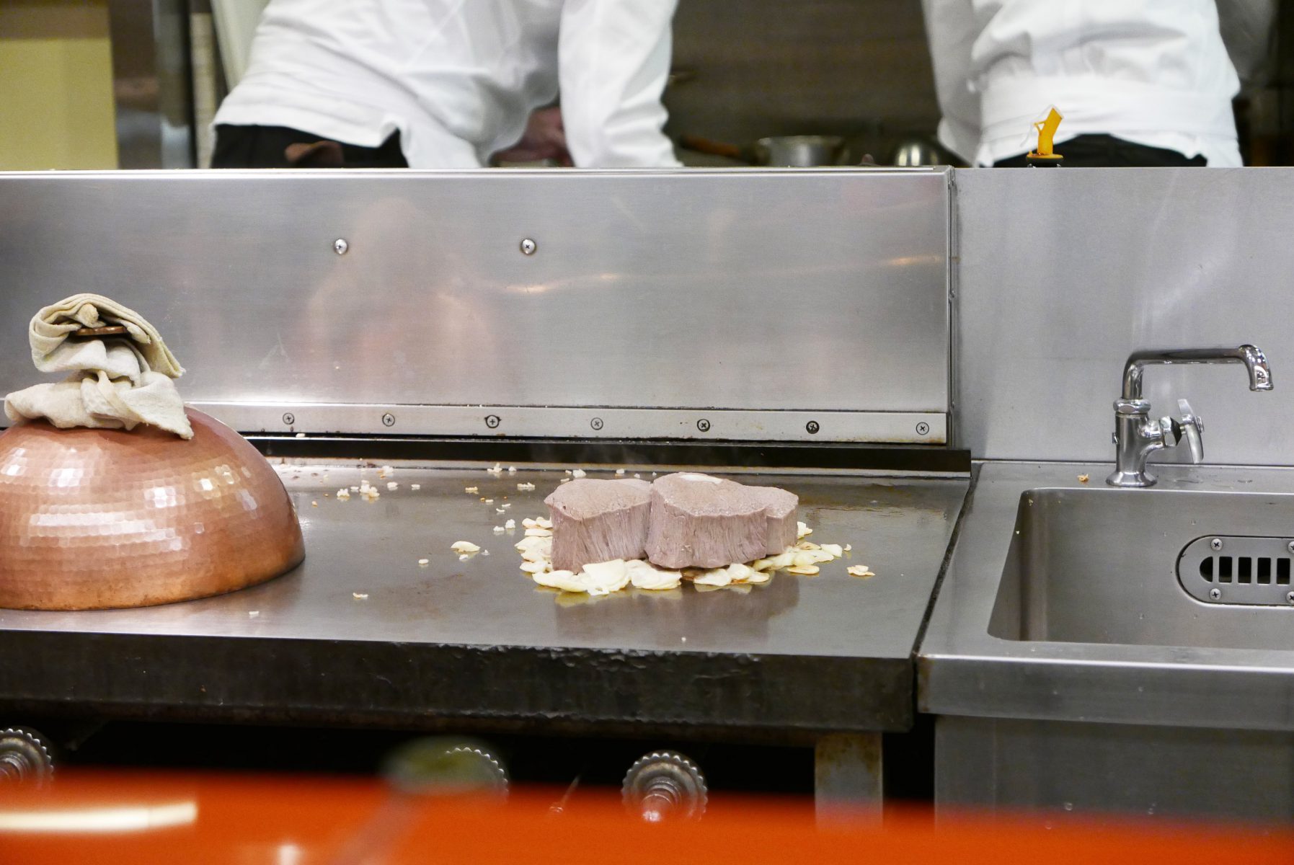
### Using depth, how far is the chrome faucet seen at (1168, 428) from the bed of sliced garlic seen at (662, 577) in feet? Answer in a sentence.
My estimate is 1.9 feet.

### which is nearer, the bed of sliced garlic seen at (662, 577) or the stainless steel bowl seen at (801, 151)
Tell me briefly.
Closer: the bed of sliced garlic

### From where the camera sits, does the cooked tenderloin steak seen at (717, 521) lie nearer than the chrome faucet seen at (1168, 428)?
Yes

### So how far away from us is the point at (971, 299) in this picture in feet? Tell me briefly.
Estimated at 6.4 feet.

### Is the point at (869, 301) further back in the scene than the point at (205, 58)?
No

